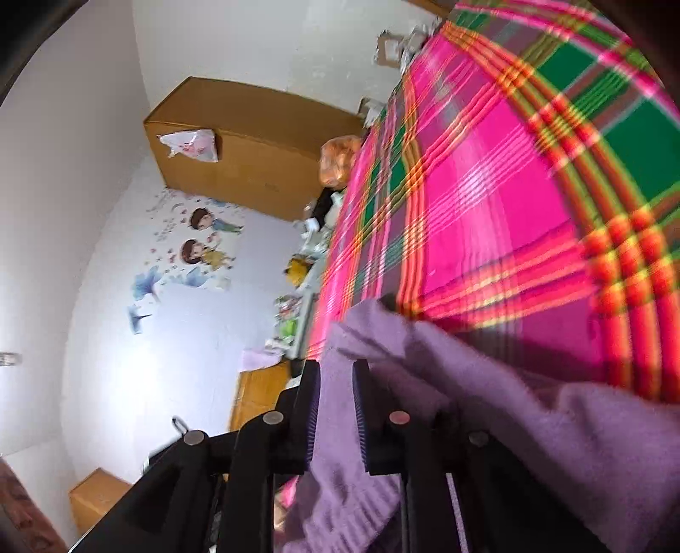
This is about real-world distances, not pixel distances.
The spot at (215,120) and the spot at (179,126) are 0.23 m apart.
The spot at (190,364) appears at a camera distance of 1.60 m.
Of the spot at (215,120) and the spot at (309,398), the more remote from the camera is the spot at (215,120).
From the spot at (528,353) to the spot at (190,364) it is 1.93 m.
Along the camera's viewing axis, the spot at (223,409) is 1.58 m out.
From the spot at (223,409) to the spot at (309,398) it is 1.84 m.
Looking through the camera, the spot at (279,286) is about 1.93 m away.
